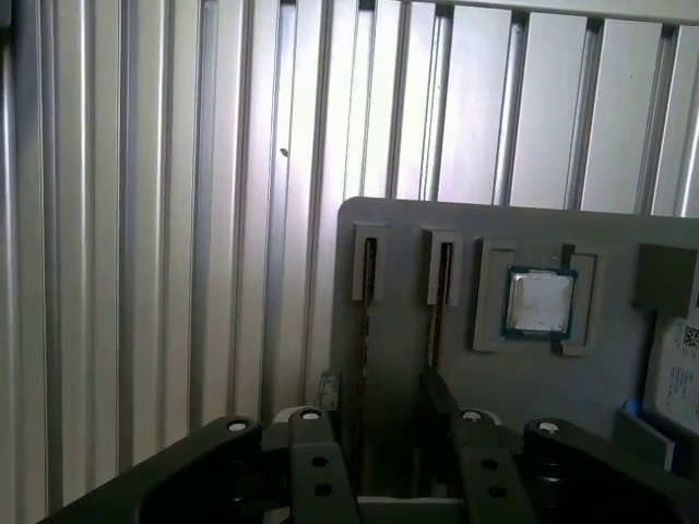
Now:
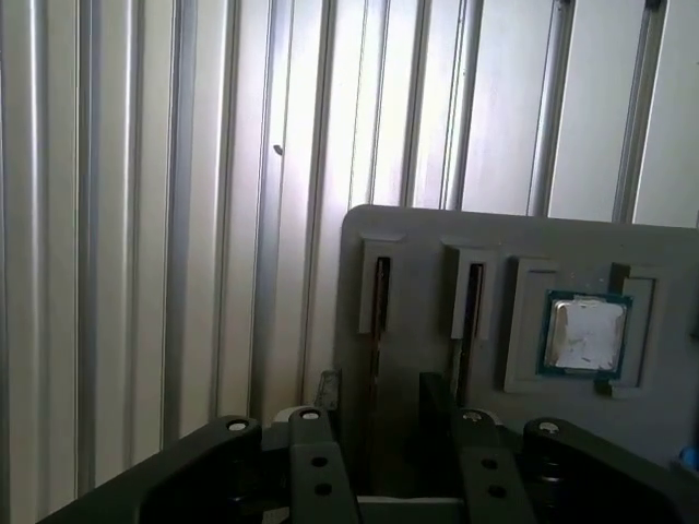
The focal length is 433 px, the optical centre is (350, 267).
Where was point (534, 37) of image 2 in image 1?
[495, 56]
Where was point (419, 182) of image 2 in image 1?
[402, 181]
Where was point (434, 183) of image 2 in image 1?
[414, 182]
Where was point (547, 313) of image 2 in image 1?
[508, 285]
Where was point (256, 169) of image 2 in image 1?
[266, 171]
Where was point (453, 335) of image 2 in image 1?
[429, 302]
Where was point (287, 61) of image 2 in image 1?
[291, 79]
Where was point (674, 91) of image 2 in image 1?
[612, 99]
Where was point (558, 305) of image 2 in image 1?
[516, 277]
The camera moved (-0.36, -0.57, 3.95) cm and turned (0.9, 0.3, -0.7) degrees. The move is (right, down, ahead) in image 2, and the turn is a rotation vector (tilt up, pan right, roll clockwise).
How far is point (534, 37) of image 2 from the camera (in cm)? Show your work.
Same point in image 1: (495, 56)
Lens distortion: small
Without the rotation = (495, 56) rotated by (-0.9, -0.3, 0.7) degrees = (494, 66)
Parallax in x = 494 − 534 = -40 px
Pixels from centre = 494 − 350 = 144 px
Depth = (focal length × move right − pixels from centre × move ahead) ÷ parallax = (433 × (-0.36) − 144 × 3.95) ÷ (-40) = (-155.88 − 568.8) ÷ (-40) = -724.68 ÷ (-40) = 18.1 cm
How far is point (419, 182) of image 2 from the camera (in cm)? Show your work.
Same point in image 1: (402, 181)
Lens distortion: small
Without the rotation = (402, 181) rotated by (-0.9, -0.3, 0.7) degrees = (401, 189)
Parallax in x = 401 − 419 = -18 px
Pixels from centre = 401 − 350 = 51 px
Depth = (focal length × move right − pixels from centre × move ahead) ÷ parallax = (433 × (-0.36) − 51 × 3.95) ÷ (-18) = (-155.88 − 201.45) ÷ (-18) = -357.33 ÷ (-18) = 19.9 cm
